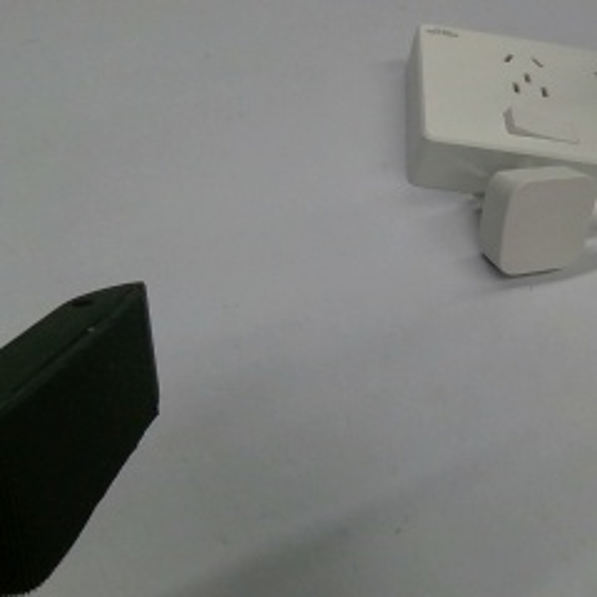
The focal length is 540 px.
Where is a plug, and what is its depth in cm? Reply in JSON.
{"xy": [538, 205], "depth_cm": 18.2}
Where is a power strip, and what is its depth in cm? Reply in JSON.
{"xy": [521, 105], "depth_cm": 22.2}
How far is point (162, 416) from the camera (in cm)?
14.9
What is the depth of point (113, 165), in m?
0.200
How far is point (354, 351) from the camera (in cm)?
17.1
